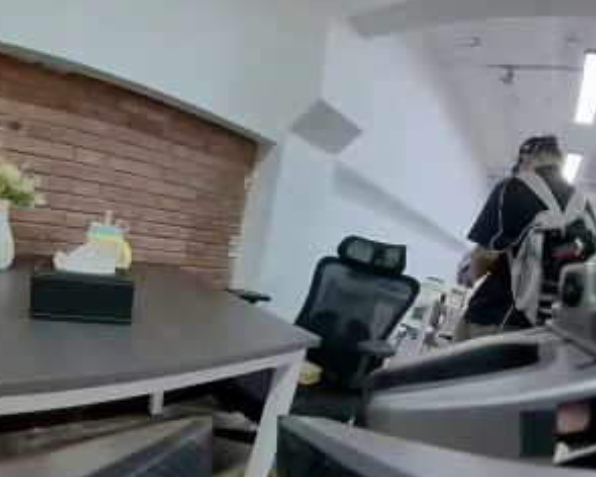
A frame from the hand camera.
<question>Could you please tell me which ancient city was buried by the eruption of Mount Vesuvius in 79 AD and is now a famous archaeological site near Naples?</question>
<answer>The city was Pompeii.</answer>
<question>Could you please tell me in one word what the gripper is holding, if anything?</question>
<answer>Nothing</answer>
<question>How far away does the tissue box seen at column 79, row 296 sit from the point where this was shot in m? A rough figure will do.</question>
<answer>0.5</answer>
<question>Tell which is farther away: the spot at column 322, row 368 or the spot at column 118, row 166.</question>
<answer>spot at column 322, row 368</answer>
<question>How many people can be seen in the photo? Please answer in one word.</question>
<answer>One</answer>
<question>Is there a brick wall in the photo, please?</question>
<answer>Yes, there is a brick wall on the left side of the photo.</answer>
<question>Which has the lower depth value, the spot at column 491, row 178 or the spot at column 445, row 45?</question>
<answer>spot at column 445, row 45</answer>
<question>Check the photo: how much farther is the spot at column 360, row 178 than the spot at column 146, row 100 in m? A rough figure will do.</question>
<answer>1.1</answer>
